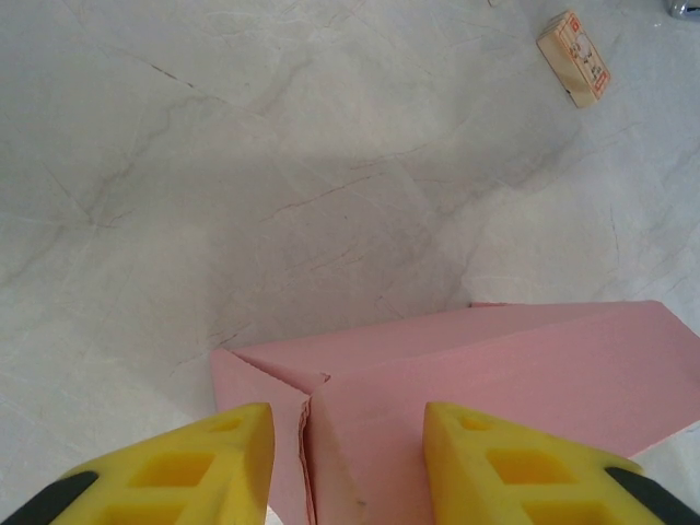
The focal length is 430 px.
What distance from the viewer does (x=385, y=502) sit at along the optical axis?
84 mm

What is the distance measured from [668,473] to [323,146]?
0.395 metres

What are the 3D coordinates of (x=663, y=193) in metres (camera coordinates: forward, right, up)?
(0.363, 0.274, 0.061)

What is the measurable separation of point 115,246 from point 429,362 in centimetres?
12.7

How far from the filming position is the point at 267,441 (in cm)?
8.8

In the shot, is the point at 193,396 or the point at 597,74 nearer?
the point at 193,396

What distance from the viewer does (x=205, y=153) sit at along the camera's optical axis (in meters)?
0.184

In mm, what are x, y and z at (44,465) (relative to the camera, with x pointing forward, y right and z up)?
(154, -109, -73)

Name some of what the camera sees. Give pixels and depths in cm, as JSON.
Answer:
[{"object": "small printed carton", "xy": [574, 57], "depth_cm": 28.6}]

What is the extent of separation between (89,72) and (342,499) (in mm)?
174

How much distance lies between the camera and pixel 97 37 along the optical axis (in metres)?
0.166

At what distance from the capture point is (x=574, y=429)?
116mm

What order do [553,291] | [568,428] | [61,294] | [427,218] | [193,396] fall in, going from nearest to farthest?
1. [568,428]
2. [61,294]
3. [193,396]
4. [427,218]
5. [553,291]

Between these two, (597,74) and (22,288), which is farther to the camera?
(597,74)

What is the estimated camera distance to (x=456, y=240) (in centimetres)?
25.0

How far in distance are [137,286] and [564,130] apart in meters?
0.291

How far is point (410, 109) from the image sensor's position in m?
0.237

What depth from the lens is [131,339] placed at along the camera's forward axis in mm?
169
